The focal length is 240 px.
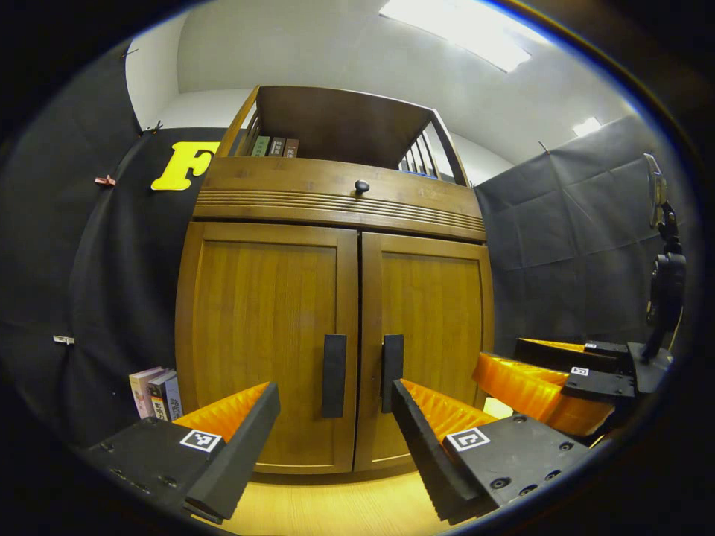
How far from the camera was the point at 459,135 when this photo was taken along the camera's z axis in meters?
2.091

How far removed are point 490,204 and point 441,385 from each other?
135.2 cm

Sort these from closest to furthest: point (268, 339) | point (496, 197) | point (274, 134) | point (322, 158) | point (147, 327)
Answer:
point (268, 339)
point (147, 327)
point (274, 134)
point (322, 158)
point (496, 197)

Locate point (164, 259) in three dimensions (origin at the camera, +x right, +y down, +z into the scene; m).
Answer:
(-0.660, -0.037, 0.622)

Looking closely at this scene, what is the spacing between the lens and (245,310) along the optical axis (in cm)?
31.1

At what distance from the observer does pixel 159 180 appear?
2.153 feet

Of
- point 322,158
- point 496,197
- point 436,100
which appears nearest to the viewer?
point 322,158

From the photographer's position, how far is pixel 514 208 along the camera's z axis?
1.141 m

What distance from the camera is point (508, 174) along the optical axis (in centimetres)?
117.6

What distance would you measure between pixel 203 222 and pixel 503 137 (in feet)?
9.928

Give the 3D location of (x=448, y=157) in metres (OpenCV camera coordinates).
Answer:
(0.268, -0.355, 0.579)

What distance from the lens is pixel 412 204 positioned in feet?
1.415

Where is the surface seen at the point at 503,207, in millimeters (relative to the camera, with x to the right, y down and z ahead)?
(892, -414, 1213)

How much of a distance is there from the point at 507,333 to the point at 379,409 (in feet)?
3.342

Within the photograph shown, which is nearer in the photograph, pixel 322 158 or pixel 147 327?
pixel 147 327

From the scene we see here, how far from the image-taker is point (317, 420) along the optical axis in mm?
299

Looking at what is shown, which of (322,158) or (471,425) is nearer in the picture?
(471,425)

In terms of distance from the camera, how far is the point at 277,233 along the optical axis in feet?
1.137

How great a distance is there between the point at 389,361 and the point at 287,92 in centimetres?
85.8

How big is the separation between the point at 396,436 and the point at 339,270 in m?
0.355

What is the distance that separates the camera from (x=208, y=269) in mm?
306

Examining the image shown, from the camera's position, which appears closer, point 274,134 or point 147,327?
point 147,327

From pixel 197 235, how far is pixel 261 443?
341mm
